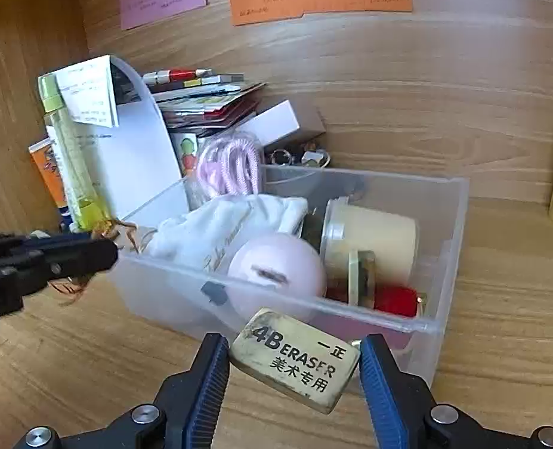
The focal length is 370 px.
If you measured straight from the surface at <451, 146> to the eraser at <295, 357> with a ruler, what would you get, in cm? That's roughly 34.3 centimeters.
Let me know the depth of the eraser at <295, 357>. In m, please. I'd say 0.114 meters.
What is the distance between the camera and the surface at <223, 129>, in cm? Roughly 38.1 centimeters from the viewpoint.
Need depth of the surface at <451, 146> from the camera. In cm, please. That's 37.0 centimeters.
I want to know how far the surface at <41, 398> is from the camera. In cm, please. Looks like 22.1 centimeters.
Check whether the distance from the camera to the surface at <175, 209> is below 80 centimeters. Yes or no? Yes
